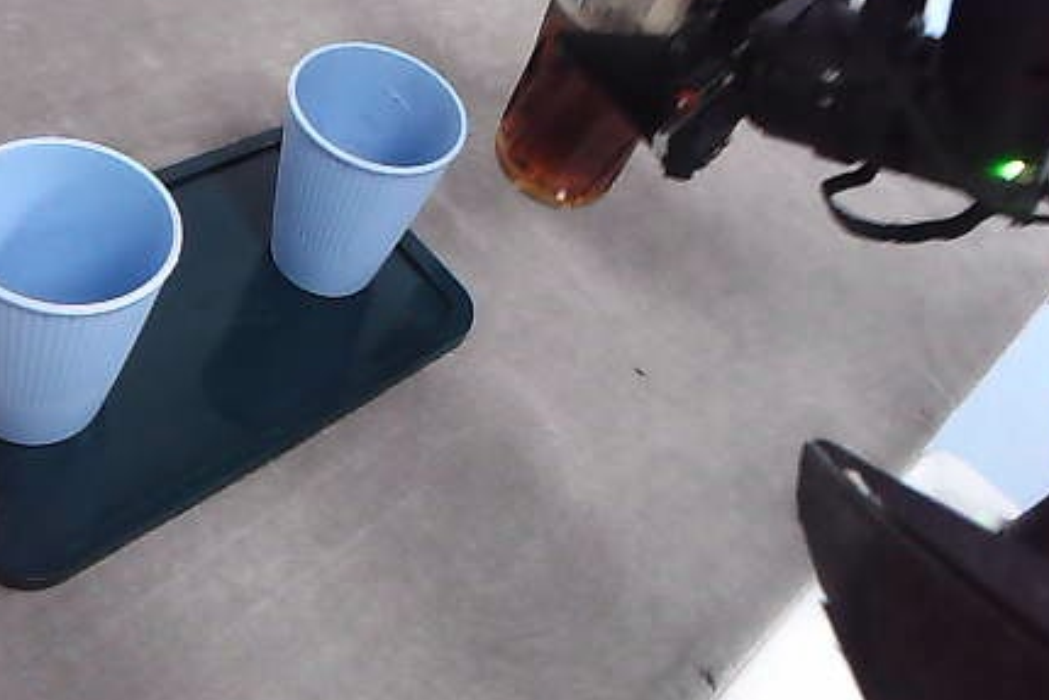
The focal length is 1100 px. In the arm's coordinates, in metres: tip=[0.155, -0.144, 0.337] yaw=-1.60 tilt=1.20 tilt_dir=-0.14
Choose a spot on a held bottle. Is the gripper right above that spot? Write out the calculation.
Held bottle: pixel (623, 18)
Going straight down, the gripper lands: below the image
Offset right in the image: about 0.149 m
Offset up in the image: about 0.374 m
Image right, in the arm's axes = (cos(yaw), sin(yaw)) = (cos(-1.60), sin(-1.60)) = (-0.029, -1.000)
Image up, in the arm's axes = (-sin(yaw), cos(yaw)) = (1.000, -0.029)
Move = offset right * image right + offset up * image up = 0.149 * (-0.029, -1.000) + 0.374 * (1.000, -0.029) = (0.370, -0.160) m
Target = tip + move = (0.155, -0.144) + (0.370, -0.160) = (0.525, -0.304) m
Distance to move = sqrt(0.370^2 + (-0.160)^2) = 0.403 m
Lined up (within 0.02 m)? 0.403 >= 0.02, so no
